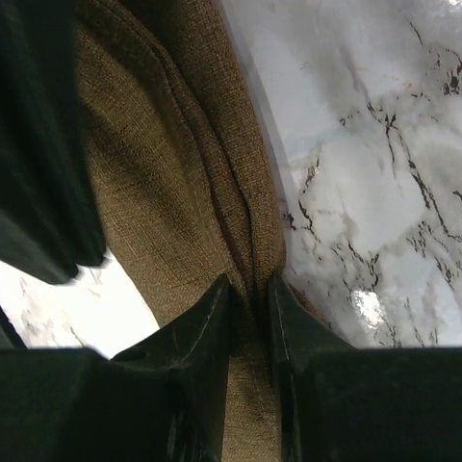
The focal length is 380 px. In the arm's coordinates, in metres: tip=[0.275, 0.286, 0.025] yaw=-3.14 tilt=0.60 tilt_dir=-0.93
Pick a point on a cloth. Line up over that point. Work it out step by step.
Cloth: at (183, 187)
Where the gripper would land: (250, 282)
Error right in the image ≈ -0.025 m
Error up in the image ≈ 0.038 m
Image right, in the arm's axes = (cos(yaw), sin(yaw)) = (cos(-3.14), sin(-3.14)) = (-1.000, -0.002)
Image up, in the arm's axes = (-sin(yaw), cos(yaw)) = (0.002, -1.000)
Move = error right * image right + error up * image up = -0.025 * (-1.000, -0.002) + 0.038 * (0.002, -1.000) = (0.025, -0.038) m
Goal = tip + move = (0.275, 0.286) + (0.025, -0.038) = (0.300, 0.248) m
Distance to move = sqrt(0.025^2 + (-0.038)^2) = 0.045 m
Lined up before moving (within 0.02 m)? 0.045 >= 0.02, so no
